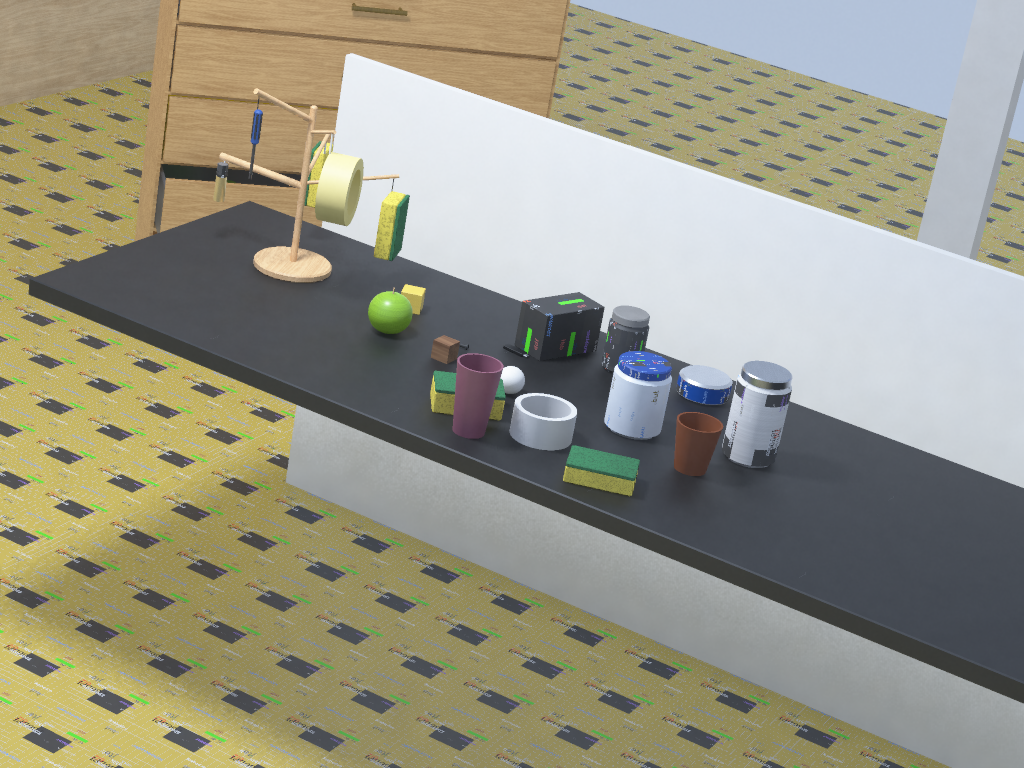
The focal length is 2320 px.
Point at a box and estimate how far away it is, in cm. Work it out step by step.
Pixel: (559, 326)
Endpoints: (516, 333), (601, 319)
Size in pixels = √((601 − 516)² + (333 − 319)²) = 86 px
Physical size ≈ 14.1 cm
Depth = focal length × physical size ÷ size in pixels = 2320 × 14.1 ÷ 86 = 380.4 cm
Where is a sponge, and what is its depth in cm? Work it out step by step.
Pixel: (601, 470)
Endpoints: (566, 462), (635, 478)
Size in pixels = √((635 − 566)² + (478 − 462)²) = 71 px
Physical size ≈ 10.0 cm
Depth = focal length × physical size ÷ size in pixels = 2320 × 10.0 ÷ 71 = 326.8 cm
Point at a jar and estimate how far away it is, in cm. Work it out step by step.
Pixel: (757, 414)
Endpoints: (746, 466), (769, 362)
Size in pixels = √((769 − 746)² + (466 − 362)²) = 107 px
Physical size ≈ 15.9 cm
Depth = focal length × physical size ÷ size in pixels = 2320 × 15.9 ÷ 107 = 344.7 cm
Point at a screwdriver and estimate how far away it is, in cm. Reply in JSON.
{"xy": [255, 136], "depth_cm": 369.3}
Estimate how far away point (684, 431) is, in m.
3.368
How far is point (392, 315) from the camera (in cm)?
365.5
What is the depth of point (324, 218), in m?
3.720
